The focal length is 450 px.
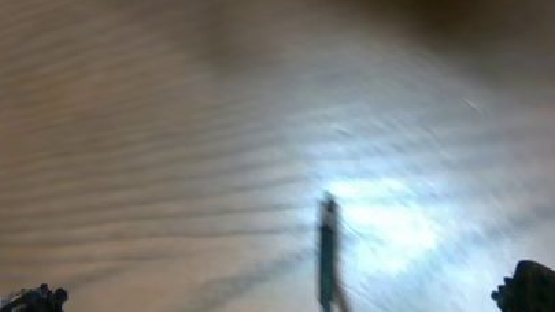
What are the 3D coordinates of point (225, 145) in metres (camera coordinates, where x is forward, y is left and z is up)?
(0.171, 0.020, 0.004)

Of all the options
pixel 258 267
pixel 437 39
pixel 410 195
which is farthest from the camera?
pixel 258 267

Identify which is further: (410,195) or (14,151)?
(14,151)

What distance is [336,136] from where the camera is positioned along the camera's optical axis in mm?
161

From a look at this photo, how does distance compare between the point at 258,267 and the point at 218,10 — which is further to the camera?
the point at 258,267

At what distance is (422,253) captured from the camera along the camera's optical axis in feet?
0.556

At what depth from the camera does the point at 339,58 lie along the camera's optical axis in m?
0.151

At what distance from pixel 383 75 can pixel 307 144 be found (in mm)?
36

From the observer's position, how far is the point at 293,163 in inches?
6.61

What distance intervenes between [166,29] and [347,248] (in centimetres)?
10.8

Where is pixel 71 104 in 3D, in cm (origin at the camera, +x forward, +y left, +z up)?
(18.0, 8.4, 2.1)

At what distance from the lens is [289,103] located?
160 mm

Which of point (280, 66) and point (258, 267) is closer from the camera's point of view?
point (280, 66)

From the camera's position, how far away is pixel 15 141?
19.2 cm

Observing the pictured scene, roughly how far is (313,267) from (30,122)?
0.441 ft

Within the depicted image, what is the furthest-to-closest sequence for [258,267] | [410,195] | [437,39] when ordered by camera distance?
[258,267], [410,195], [437,39]

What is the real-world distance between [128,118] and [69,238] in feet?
0.236

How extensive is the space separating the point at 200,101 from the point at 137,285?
9.7 cm

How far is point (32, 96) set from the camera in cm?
18.2

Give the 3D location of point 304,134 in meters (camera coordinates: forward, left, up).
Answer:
(0.163, -0.010, 0.008)

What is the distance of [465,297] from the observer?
0.565 feet

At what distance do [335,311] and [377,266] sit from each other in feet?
0.096

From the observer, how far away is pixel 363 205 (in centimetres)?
16.8
